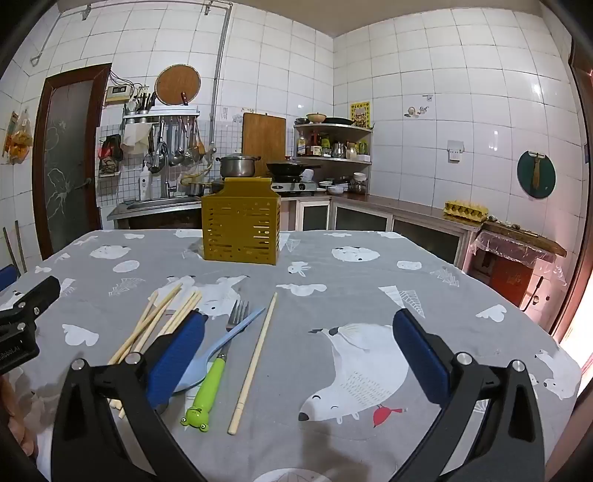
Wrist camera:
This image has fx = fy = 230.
Query: the camera and the utensil holder located at (239, 230) more than 18 centimeters apart?
Result: yes
Query: What's the 3D distance the pale blue plastic spoon located at (230, 334) to the spot at (373, 131) (cm)? Digits only.
Result: 219.1
Query: Which is at less depth: the spot at (146, 202) or the pale blue plastic spoon located at (230, 334)?
Result: pale blue plastic spoon located at (230, 334)
Query: depth of the spot at (135, 82)
(in cm) Digits only.
Result: 103.4
Query: Need depth of the spot at (373, 131) from the camera. (in cm) Digits only.
Result: 190.3
Query: The spot at (342, 99) is how far from the camera (cm)? Digits only.
Result: 208.8
Query: Order the spot at (253, 422) and the spot at (173, 72) by distance to the camera: which is closest?
Result: spot at (253, 422)
Query: How far off is the spot at (275, 410) from whoever took this picture (cm)? Digits only.
Result: 15.0
